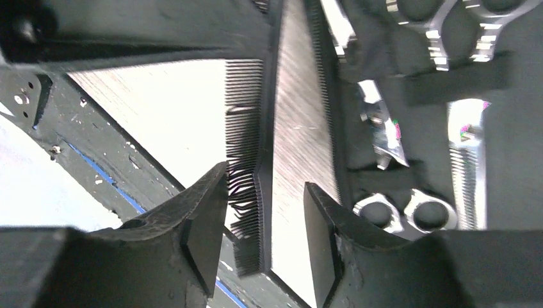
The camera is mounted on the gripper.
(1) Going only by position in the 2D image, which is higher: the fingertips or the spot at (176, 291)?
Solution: The fingertips
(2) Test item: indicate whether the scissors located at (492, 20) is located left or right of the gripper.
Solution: Right
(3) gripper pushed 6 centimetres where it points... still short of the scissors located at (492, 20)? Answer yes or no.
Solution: No
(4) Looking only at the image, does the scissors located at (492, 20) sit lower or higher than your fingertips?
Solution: Higher
